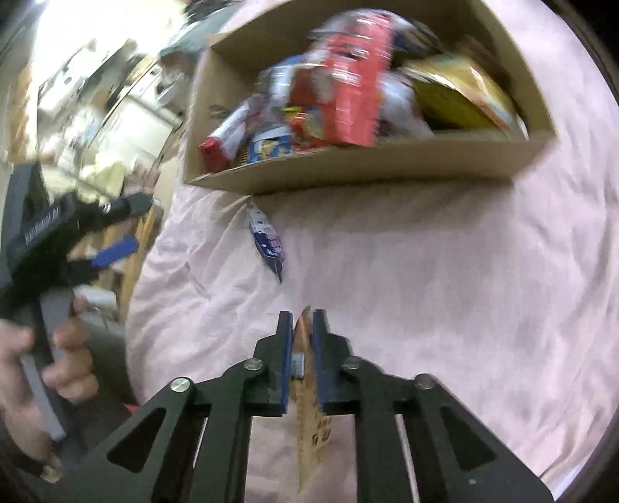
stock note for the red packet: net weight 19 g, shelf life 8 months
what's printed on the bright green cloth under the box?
the cloth is pale pink, not green, and looks plain
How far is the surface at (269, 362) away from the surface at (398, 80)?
7.0 inches
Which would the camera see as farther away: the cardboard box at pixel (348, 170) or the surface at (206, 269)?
The surface at (206, 269)
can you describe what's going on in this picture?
an open cardboard box full of colourful wrapped packets sits on a pale pink cloth, with a small dark wrapped item lying just outside it. black gripper jaws at the bottom are around a tan packet, and a hand holding a black device shows at the left. the background past the cloth looks cluttered and blurry.
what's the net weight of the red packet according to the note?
19 g
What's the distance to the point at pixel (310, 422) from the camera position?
3.6 inches
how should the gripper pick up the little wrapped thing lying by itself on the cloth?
close the jaws gently across its narrow middle so the wrapper doesn't get crushed or slip.
